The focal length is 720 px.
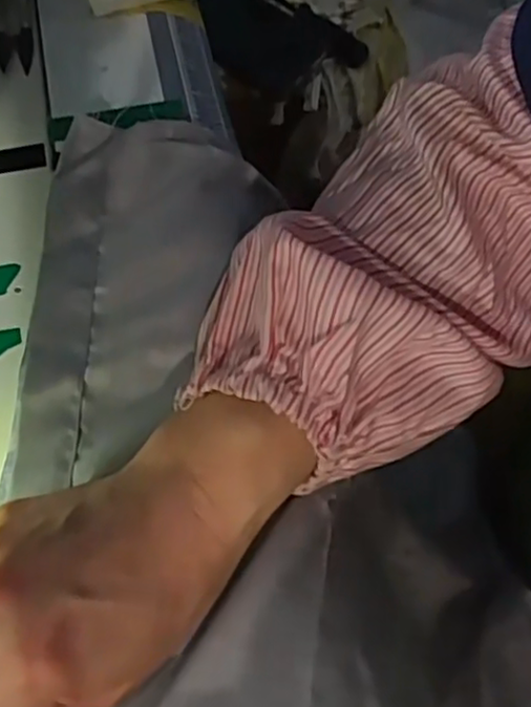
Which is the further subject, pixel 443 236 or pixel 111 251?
pixel 111 251

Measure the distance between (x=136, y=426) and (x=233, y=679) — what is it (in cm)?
10.9

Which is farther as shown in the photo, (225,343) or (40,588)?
(225,343)

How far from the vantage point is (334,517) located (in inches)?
12.56

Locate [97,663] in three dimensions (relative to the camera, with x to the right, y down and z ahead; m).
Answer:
(-0.054, 0.099, 0.234)

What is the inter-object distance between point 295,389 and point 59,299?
13.5 centimetres

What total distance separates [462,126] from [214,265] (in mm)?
135

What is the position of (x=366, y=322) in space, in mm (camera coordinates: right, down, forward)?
(36, -11, 258)

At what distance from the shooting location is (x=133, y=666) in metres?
0.244

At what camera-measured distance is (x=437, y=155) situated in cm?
28.2

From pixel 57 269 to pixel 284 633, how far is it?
194 mm

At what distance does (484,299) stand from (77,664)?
0.202 metres

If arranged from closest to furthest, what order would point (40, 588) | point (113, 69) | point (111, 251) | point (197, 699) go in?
point (40, 588) < point (197, 699) < point (111, 251) < point (113, 69)

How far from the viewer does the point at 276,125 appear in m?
0.678

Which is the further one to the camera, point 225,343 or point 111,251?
point 111,251

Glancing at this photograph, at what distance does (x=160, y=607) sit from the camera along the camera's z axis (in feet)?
0.807

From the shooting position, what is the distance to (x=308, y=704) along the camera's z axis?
0.898 feet

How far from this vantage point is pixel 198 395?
286mm

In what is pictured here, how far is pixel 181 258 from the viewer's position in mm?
359

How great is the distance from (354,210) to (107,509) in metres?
0.155

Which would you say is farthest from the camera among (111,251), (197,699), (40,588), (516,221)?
(111,251)

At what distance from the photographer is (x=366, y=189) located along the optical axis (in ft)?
0.992

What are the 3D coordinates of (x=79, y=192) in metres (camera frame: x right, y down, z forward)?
(-0.097, -0.084, 0.360)
